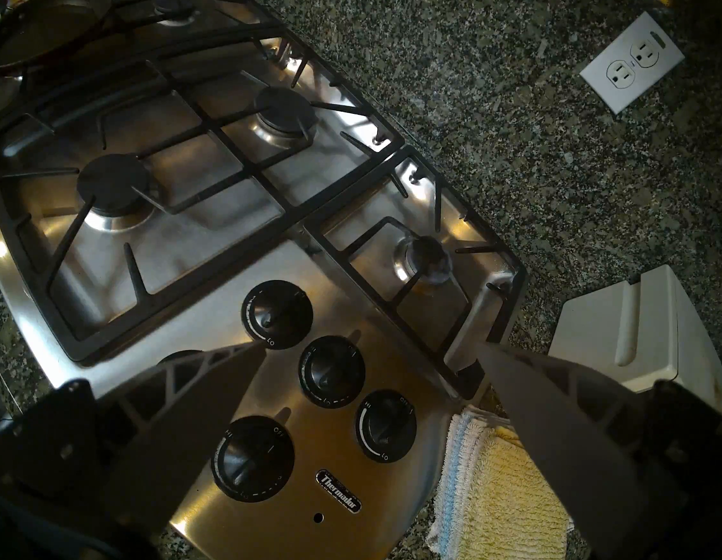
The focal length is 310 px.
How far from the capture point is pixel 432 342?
1.162 ft

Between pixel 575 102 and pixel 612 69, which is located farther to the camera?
pixel 575 102

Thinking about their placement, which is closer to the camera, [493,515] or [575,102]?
[493,515]

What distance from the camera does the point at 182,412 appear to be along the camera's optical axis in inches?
2.88

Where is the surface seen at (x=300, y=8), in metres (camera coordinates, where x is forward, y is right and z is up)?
(0.479, -0.111, 0.484)

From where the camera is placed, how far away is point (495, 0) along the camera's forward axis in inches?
12.40

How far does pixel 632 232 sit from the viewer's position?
1.249 ft

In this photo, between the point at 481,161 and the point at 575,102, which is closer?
the point at 575,102

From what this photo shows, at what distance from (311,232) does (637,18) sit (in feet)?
1.437

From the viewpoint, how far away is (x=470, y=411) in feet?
1.076

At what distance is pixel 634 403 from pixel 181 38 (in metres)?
0.559

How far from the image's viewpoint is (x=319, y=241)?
325mm

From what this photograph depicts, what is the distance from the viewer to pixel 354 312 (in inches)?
13.22

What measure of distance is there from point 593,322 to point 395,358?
1.001ft

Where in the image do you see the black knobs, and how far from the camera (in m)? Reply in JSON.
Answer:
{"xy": [331, 369], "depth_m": 0.293}

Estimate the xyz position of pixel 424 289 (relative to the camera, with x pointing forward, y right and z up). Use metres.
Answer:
(0.385, 0.079, -0.013)

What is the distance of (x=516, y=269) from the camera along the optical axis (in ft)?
1.480

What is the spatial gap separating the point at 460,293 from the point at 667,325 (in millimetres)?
248
